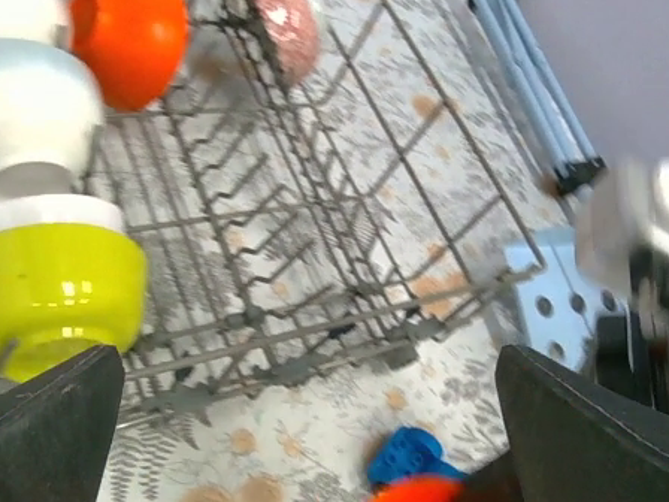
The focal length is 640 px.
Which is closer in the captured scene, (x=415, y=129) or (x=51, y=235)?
(x=51, y=235)

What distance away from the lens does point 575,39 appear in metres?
0.948

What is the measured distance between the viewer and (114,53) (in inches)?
19.04

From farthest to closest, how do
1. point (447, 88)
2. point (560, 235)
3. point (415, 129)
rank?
point (447, 88), point (415, 129), point (560, 235)

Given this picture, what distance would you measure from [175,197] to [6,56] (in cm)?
19.9

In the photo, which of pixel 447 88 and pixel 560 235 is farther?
pixel 447 88

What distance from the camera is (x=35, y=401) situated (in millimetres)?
103

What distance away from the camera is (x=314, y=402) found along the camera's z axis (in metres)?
0.496

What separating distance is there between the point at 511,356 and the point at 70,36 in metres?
0.419

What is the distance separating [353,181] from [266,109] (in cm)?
11.3

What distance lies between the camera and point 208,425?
17.74 inches

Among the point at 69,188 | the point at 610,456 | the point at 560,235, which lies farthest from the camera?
the point at 560,235

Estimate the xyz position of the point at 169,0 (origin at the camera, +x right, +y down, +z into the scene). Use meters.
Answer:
(-0.127, -0.192, 0.496)

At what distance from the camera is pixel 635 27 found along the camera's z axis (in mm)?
872

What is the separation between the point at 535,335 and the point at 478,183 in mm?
217

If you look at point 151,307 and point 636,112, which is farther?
point 636,112

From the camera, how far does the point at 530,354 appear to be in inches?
5.28

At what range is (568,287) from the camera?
24.17 inches

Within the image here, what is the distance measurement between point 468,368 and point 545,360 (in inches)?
18.36

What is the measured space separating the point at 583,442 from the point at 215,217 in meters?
0.429

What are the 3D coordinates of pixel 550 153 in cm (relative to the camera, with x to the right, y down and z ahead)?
(25.6, -11.6, 77.1)

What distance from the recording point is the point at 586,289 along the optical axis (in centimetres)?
62.3

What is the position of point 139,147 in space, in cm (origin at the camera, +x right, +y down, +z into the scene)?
(-16.9, -9.0, 55.6)
